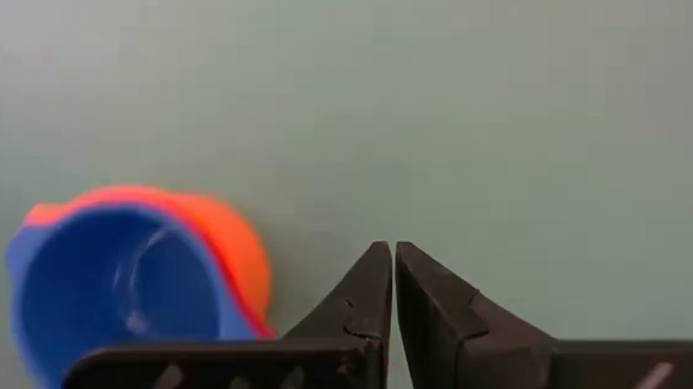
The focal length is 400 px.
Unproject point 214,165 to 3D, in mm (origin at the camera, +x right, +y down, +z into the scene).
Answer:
(-63, -14, 189)

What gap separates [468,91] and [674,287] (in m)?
0.13

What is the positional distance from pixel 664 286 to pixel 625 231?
0.03 m

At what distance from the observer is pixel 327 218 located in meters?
0.19

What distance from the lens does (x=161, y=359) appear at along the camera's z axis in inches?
1.39

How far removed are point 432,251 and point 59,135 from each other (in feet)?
0.62

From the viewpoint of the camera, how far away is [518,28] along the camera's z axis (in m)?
0.17

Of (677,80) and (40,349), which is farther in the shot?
(677,80)

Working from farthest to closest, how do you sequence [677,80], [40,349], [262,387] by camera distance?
[677,80] > [40,349] > [262,387]

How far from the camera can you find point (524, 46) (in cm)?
17.4

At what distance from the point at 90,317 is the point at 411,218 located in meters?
0.14

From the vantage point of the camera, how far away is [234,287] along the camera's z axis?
137 millimetres

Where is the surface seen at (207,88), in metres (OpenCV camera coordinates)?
(-0.066, -0.050, 0.187)

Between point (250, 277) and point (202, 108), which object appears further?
point (202, 108)

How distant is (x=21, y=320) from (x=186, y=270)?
6.0cm

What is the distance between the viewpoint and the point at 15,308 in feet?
0.46

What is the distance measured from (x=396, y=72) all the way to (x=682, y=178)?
13.8cm

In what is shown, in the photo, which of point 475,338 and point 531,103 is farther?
point 531,103

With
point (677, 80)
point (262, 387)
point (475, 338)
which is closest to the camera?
point (262, 387)

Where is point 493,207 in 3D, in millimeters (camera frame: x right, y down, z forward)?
(68, 6, 180)

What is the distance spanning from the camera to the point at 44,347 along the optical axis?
0.482 feet

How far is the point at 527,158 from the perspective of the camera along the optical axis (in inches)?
6.97

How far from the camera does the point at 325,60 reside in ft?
0.60
